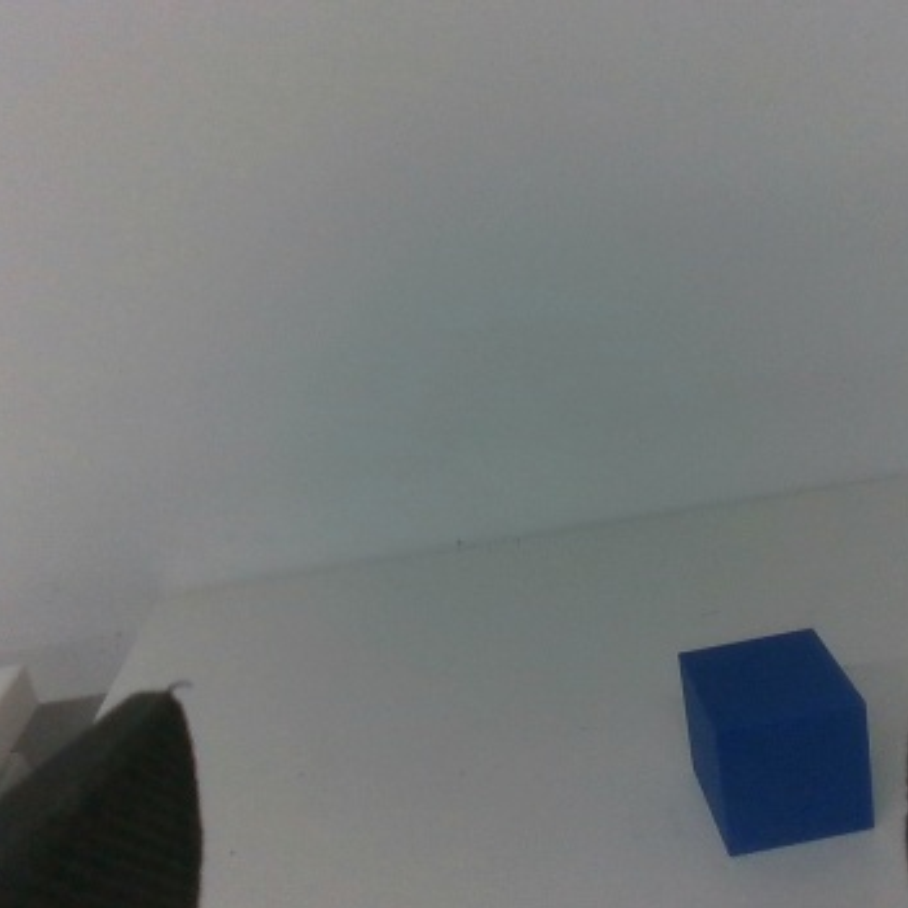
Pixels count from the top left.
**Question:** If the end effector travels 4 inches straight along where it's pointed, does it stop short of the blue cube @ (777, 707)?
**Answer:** Yep.

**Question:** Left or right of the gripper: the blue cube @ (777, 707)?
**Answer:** That's right.

